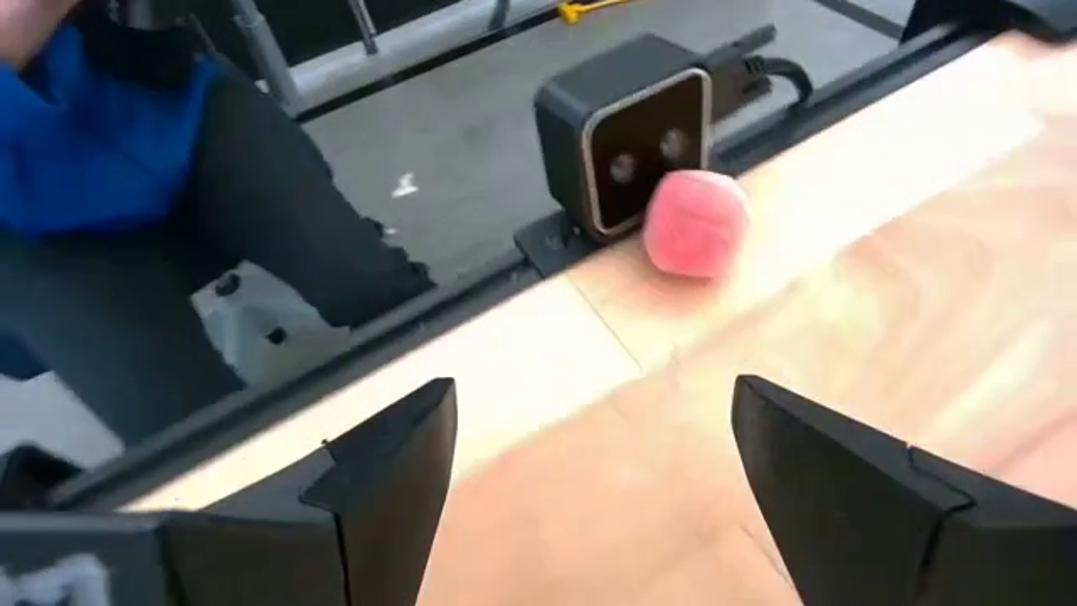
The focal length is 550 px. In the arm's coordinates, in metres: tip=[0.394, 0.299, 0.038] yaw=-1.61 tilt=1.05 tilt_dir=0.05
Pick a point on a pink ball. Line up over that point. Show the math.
Pink ball: pixel (697, 211)
Spot straight below the gripper: (602, 474)
Offset right in the picture ≈ 0.033 m
Offset up in the picture ≈ 0.063 m
Picture right, in the arm's axes = (cos(yaw), sin(yaw)) = (cos(-1.61), sin(-1.61)) = (-0.039, -0.999)
Picture up, in the arm's axes = (-sin(yaw), cos(yaw)) = (0.999, -0.039)
Move = offset right × picture right + offset up × picture up = 0.033 × (-0.039, -0.999) + 0.063 × (0.999, -0.039) = (0.062, -0.035) m
Target = tip + move = (0.394, 0.299) + (0.062, -0.035) = (0.456, 0.264) m
Distance to move = √(0.062² + (-0.035)²) = 0.071 m
Lined up before moving (within 0.02 m)? 0.071 ≥ 0.02, so no
